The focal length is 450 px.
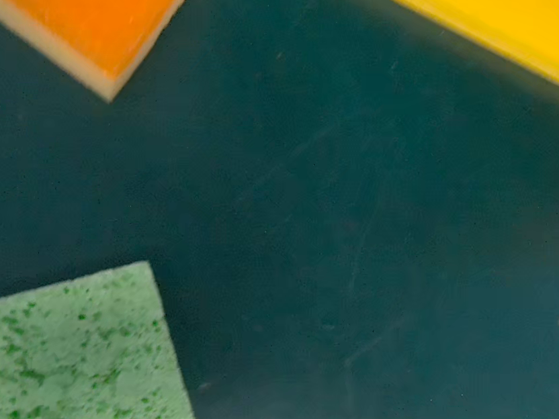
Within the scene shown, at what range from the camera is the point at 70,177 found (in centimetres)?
17.8

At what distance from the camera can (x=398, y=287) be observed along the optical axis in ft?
0.718

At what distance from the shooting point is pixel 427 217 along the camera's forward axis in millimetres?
235

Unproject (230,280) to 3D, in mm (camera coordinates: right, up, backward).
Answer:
(-21, -30, -190)

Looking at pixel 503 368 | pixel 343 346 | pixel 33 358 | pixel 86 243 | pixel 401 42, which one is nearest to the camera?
pixel 33 358

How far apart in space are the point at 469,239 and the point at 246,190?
12.6cm

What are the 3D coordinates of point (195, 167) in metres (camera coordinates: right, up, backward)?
(-0.036, 0.015, -0.197)

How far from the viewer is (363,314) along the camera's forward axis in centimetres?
20.9

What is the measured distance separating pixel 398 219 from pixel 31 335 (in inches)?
6.57

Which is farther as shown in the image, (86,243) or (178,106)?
(178,106)

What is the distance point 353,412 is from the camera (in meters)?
0.195

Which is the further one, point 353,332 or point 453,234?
point 453,234

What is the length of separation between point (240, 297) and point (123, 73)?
0.093 metres

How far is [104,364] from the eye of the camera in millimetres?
145

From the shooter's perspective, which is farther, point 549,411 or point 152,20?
point 549,411

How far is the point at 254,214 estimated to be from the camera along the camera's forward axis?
201 mm

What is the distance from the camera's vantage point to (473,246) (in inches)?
9.52

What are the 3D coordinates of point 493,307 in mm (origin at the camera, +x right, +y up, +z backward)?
(116, -51, -238)

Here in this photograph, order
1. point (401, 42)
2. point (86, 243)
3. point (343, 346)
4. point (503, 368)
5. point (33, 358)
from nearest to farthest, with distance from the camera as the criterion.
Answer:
1. point (33, 358)
2. point (86, 243)
3. point (343, 346)
4. point (503, 368)
5. point (401, 42)

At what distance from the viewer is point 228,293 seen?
0.188m

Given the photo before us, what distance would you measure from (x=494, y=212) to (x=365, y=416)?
0.429 ft

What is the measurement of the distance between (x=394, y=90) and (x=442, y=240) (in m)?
0.078

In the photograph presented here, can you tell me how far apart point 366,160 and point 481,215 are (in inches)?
2.95
